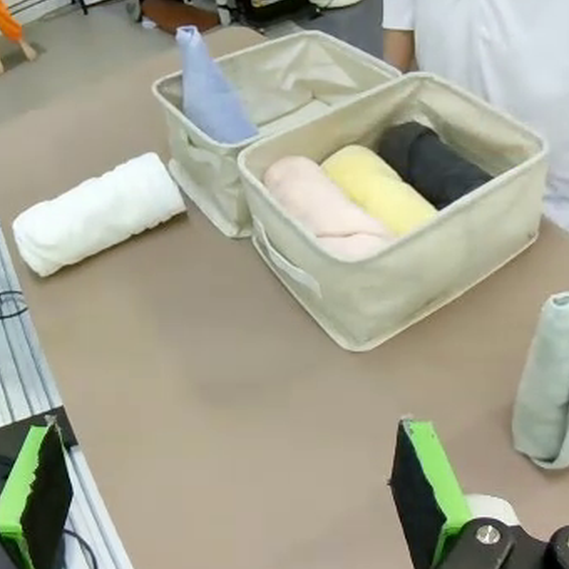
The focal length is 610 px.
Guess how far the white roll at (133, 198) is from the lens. 743 mm
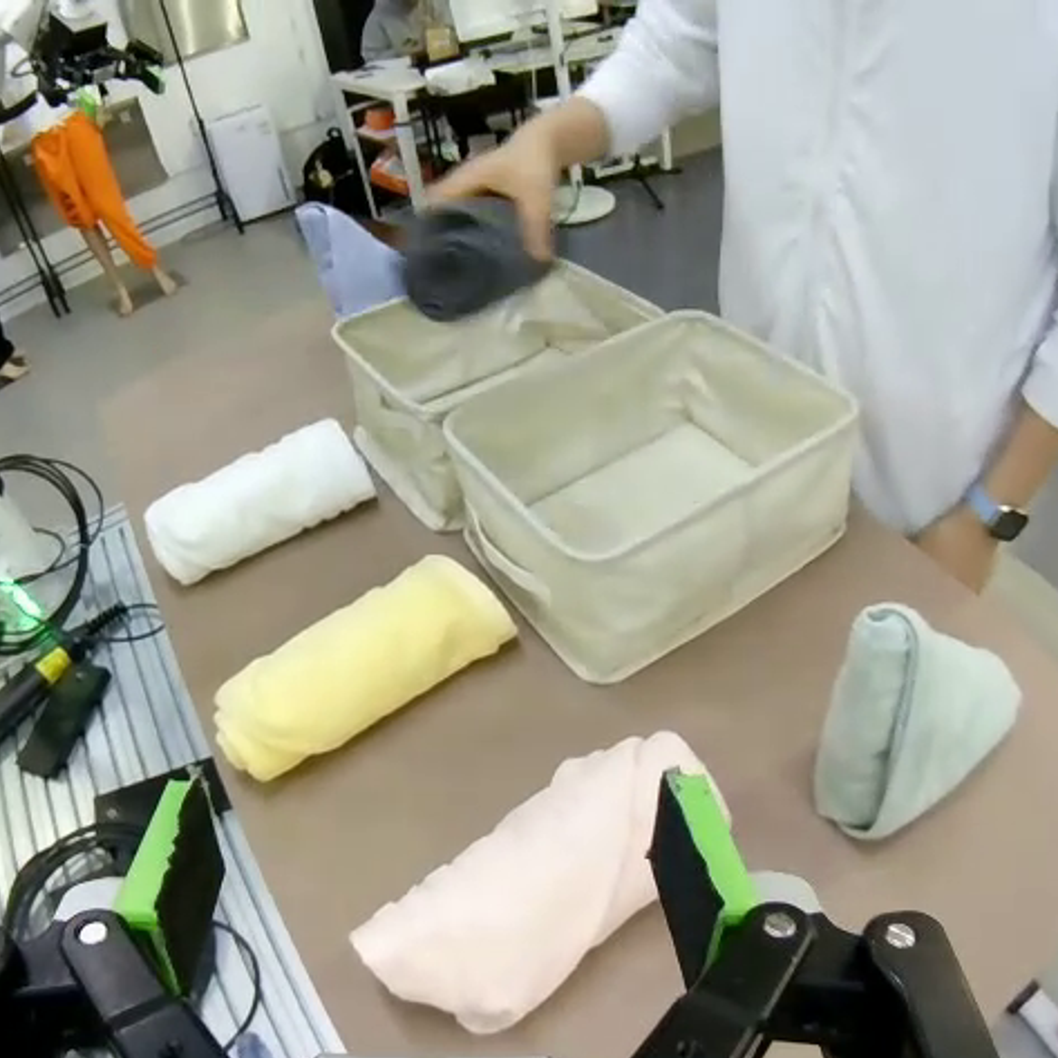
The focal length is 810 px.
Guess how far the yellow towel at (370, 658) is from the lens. 573 mm
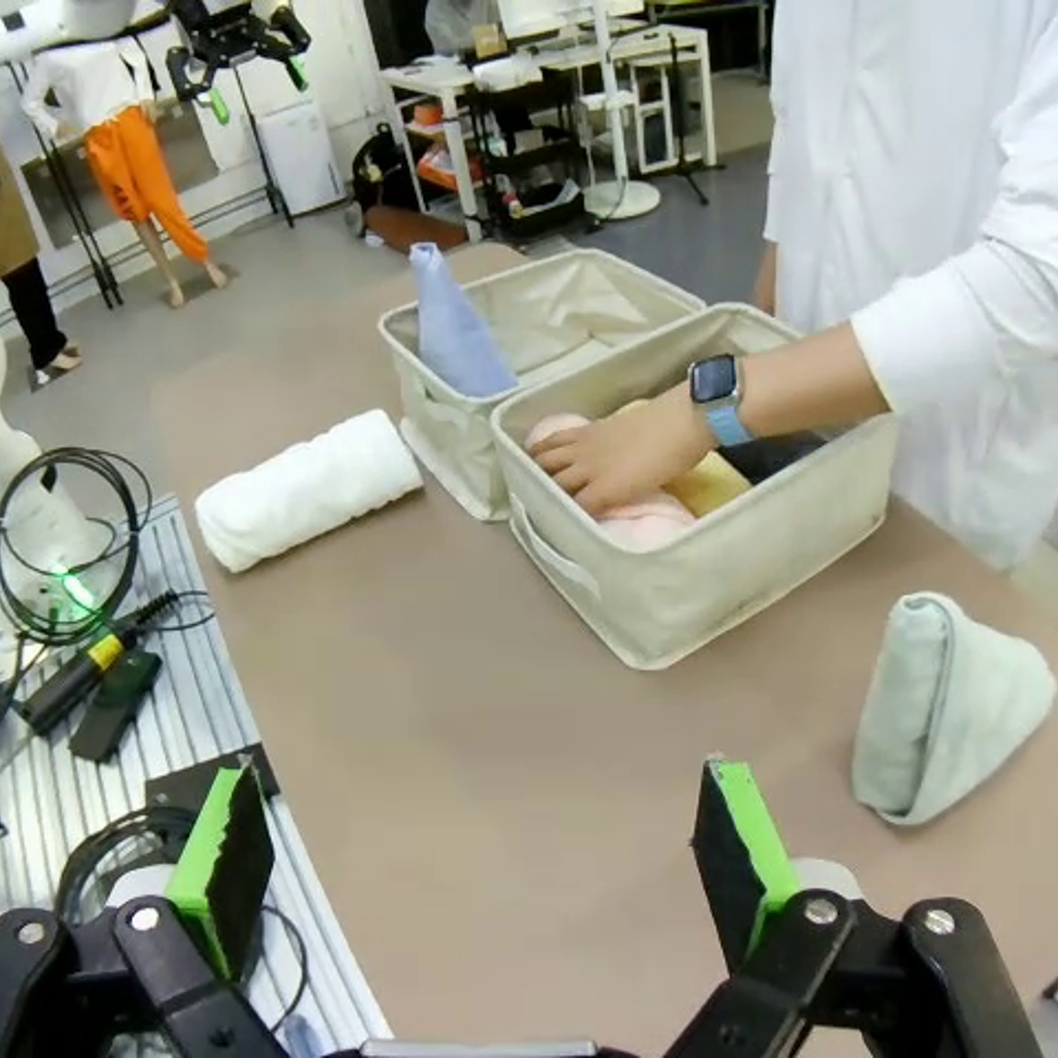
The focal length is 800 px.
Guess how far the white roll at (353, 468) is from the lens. 744 mm
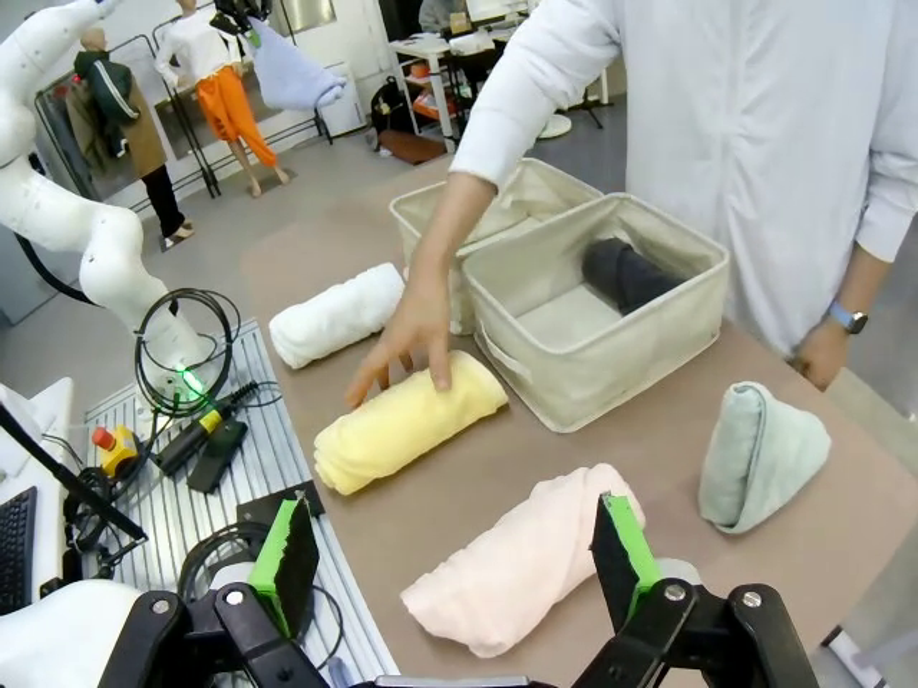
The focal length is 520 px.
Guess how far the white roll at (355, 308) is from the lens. 736 mm
